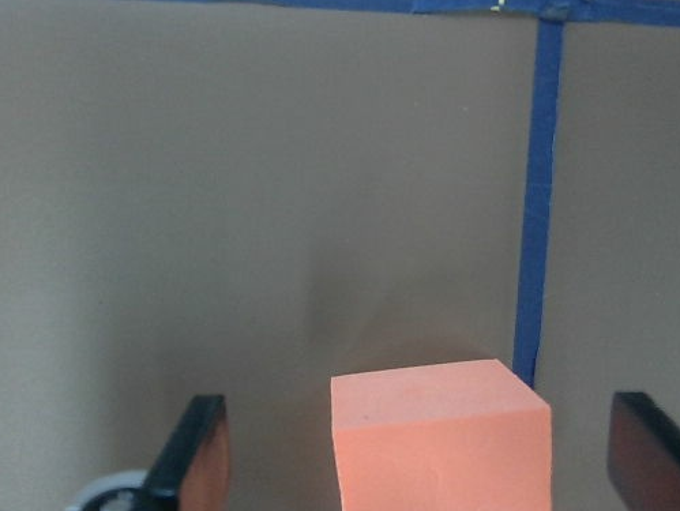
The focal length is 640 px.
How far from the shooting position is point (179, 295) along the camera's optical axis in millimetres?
231

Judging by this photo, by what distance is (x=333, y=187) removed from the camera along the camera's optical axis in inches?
8.99

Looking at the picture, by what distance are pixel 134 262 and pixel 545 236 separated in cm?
14.9

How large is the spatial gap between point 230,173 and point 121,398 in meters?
0.09

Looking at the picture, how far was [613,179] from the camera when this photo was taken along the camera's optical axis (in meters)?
0.23

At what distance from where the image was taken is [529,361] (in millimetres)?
234

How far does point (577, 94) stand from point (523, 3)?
3.8 cm

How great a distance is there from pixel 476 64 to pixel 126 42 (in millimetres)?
122

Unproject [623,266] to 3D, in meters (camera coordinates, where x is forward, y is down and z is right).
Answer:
(0.232, 0.004, 0.105)

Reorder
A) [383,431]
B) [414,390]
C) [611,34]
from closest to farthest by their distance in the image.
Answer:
[383,431]
[414,390]
[611,34]

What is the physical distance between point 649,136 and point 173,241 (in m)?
0.18

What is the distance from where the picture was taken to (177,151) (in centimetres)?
22.7

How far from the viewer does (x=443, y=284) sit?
23.2 cm

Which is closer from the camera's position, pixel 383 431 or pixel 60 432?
pixel 383 431

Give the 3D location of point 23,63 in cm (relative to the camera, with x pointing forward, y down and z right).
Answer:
(22.5, -6.6, -10.9)

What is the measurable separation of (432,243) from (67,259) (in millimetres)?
130

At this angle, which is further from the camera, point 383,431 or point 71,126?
point 71,126

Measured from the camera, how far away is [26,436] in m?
0.23

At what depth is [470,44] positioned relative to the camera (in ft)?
0.74

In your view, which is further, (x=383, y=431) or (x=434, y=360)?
(x=434, y=360)

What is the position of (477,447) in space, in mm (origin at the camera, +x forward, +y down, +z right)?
(176, 54, 38)

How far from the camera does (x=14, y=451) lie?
0.772 feet

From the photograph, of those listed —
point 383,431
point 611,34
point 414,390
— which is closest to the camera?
point 383,431
